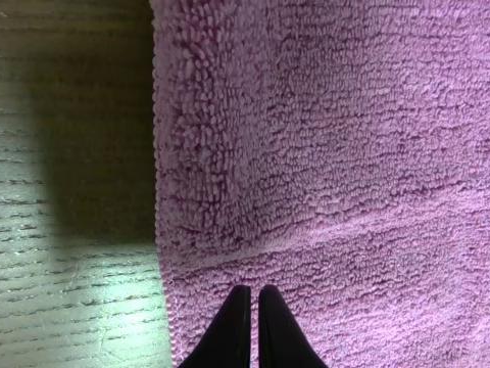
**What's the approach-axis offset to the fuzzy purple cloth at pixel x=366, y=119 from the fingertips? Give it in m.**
0.031 metres

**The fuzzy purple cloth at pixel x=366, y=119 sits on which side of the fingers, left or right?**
Right

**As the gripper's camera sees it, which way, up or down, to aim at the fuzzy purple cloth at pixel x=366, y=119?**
Up

